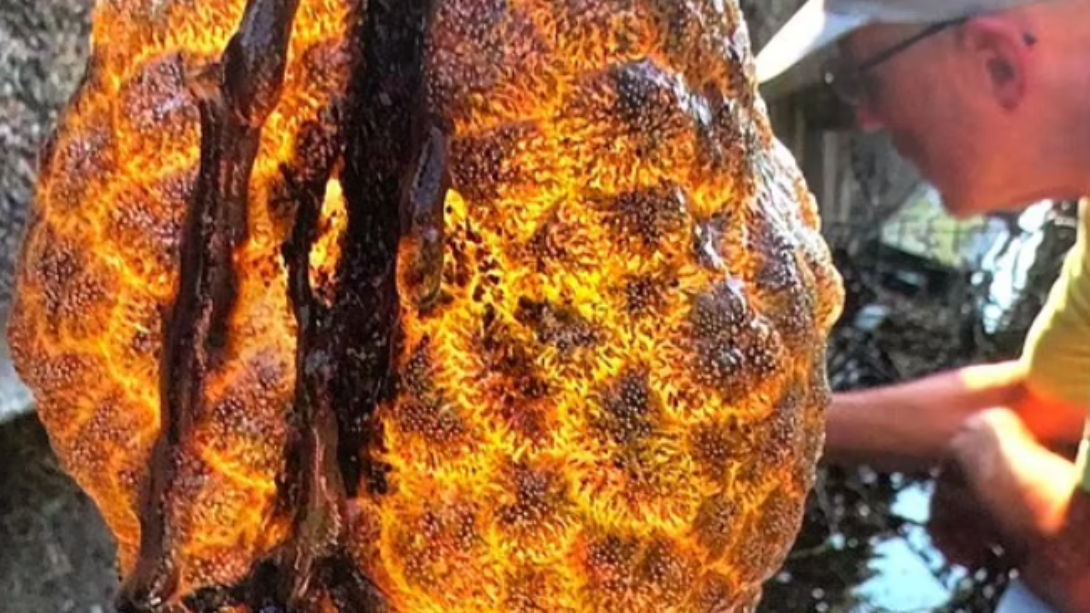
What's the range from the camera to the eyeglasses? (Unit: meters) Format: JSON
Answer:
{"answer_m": 1.48}
